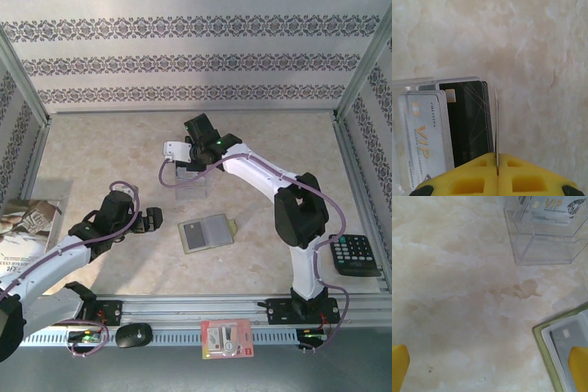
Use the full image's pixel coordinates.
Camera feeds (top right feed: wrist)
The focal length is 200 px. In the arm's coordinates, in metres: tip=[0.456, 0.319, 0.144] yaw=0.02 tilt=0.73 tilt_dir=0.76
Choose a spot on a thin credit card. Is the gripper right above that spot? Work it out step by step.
Thin credit card: at (495, 117)
Where the gripper would land: (448, 138)
Error right in the picture ~ 0.077 m
Error up in the picture ~ 0.004 m
Picture right, in the arm's axes = (cos(yaw), sin(yaw)) = (cos(0.02), sin(0.02)) = (1.000, 0.020)
Picture up, in the arm's axes = (-sin(yaw), cos(yaw)) = (-0.020, 1.000)
Move = error right * picture right + error up * picture up = 0.077 * (1.000, 0.020) + 0.004 * (-0.020, 1.000) = (0.077, 0.006) m
Target = tip + move = (0.456, 0.319) + (0.077, 0.006) = (0.533, 0.325) m
Distance to move = sqrt(0.077**2 + 0.006**2) = 0.077 m
Lined up (within 0.02 m)? 0.077 >= 0.02, so no
